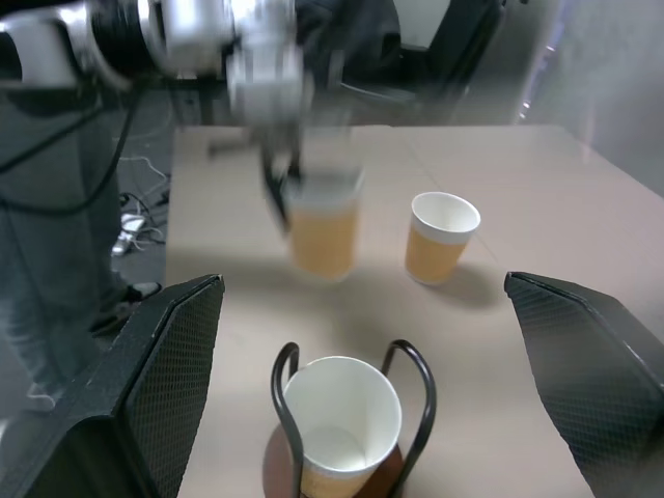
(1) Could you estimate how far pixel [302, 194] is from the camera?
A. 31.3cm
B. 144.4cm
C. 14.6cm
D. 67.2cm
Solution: A
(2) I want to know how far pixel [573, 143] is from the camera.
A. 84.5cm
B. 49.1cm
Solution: A
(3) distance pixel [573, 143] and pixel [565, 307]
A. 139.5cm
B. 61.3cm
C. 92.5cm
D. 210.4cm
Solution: C
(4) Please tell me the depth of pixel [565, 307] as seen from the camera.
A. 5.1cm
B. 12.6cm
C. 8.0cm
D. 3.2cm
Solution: C
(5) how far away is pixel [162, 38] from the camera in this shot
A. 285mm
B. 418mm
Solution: A
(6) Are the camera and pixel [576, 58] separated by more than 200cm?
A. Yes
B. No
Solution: B
